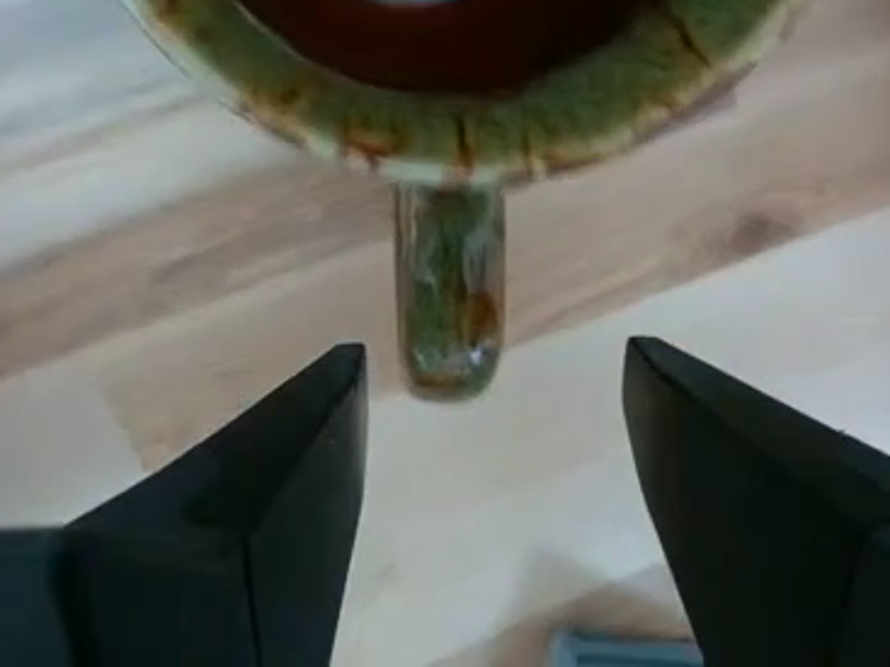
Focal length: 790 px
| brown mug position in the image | (452, 292) |
